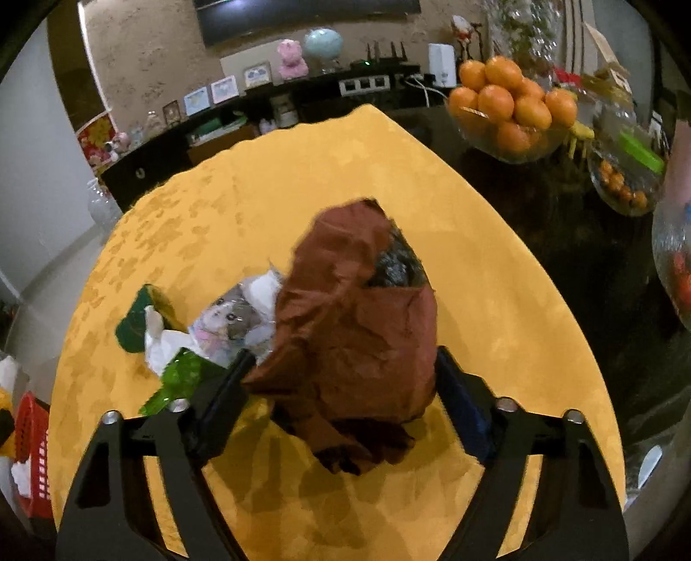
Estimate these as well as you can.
For this image, determine the depth of the point at [302, 174].
A. 148 millimetres
B. 304 millimetres
C. 72 millimetres
D. 626 millimetres
B
For this image, determine the depth of the point at [302, 155].
A. 779 millimetres
B. 235 millimetres
C. 522 millimetres
D. 350 millimetres
D
For this image, determine the depth of the point at [526, 311].
A. 138 millimetres
B. 237 millimetres
A
For this image, determine the depth of the point at [218, 326].
A. 223 millimetres
B. 358 millimetres
C. 86 millimetres
D. 138 millimetres
D
For this image, determine the depth of the point at [408, 426].
A. 241 millimetres
B. 118 millimetres
C. 58 millimetres
D. 28 millimetres
B
For this image, determine the depth of the point at [295, 176].
A. 651 millimetres
B. 305 millimetres
B
